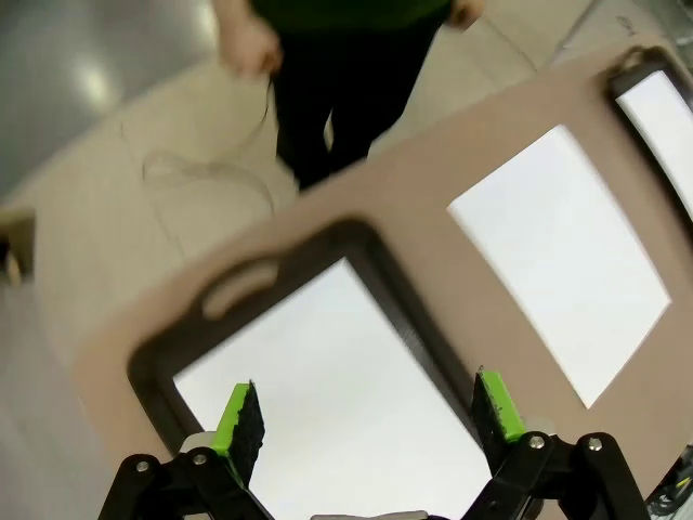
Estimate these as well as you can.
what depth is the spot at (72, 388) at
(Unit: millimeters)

1129

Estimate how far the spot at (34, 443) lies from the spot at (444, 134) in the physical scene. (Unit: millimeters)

1698

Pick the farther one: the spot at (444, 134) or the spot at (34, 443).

spot at (34, 443)

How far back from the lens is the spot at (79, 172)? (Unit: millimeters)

1281

